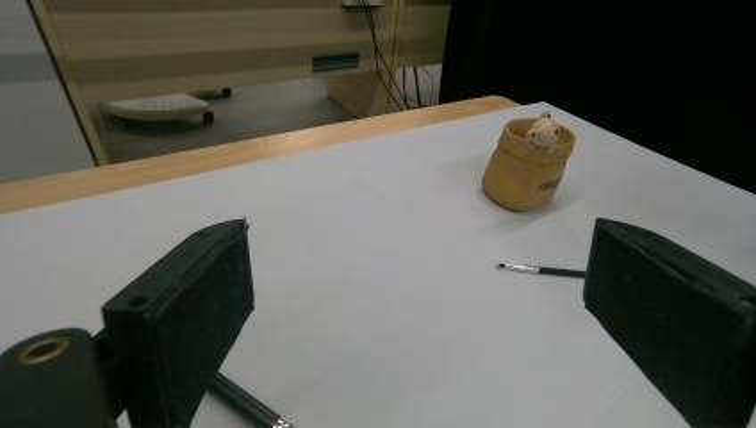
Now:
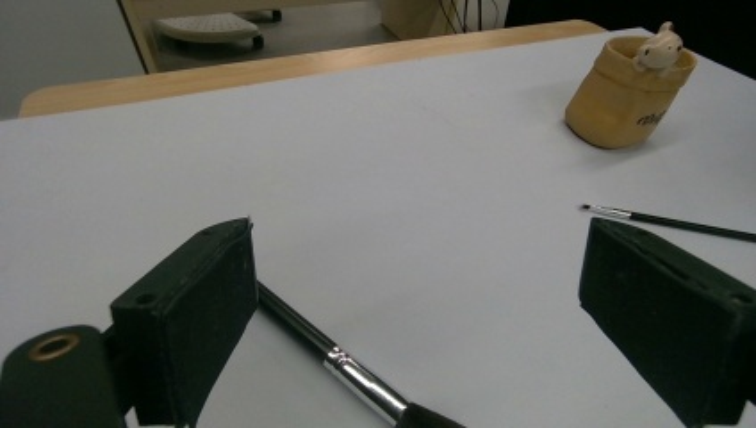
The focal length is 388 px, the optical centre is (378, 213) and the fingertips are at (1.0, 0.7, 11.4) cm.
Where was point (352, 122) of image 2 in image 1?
[295, 202]
